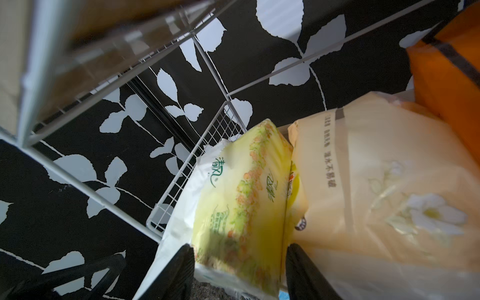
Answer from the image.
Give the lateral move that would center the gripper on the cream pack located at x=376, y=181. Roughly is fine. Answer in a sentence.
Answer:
The left-right offset of the cream pack located at x=376, y=181 with respect to the end effector is 6cm to the right.
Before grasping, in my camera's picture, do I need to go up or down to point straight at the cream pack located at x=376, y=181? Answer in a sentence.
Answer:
To face the cream pack located at x=376, y=181 head-on, the arm should shift in its camera frame up.
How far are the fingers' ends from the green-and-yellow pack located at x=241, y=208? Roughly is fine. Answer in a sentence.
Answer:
The straight-line distance between the gripper tips and the green-and-yellow pack located at x=241, y=208 is 2cm.
